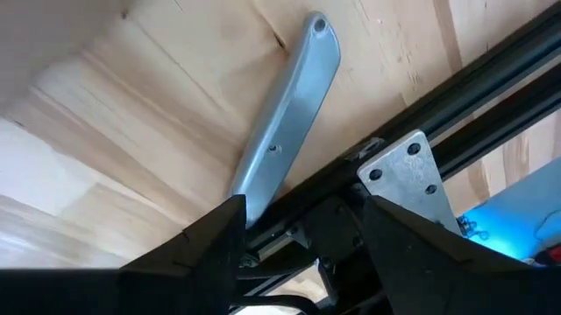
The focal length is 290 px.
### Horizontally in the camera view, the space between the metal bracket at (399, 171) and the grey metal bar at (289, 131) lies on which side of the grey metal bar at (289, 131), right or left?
right

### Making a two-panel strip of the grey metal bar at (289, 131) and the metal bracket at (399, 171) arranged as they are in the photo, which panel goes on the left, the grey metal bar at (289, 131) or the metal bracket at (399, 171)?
the grey metal bar

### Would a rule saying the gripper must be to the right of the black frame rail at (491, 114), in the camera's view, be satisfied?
no

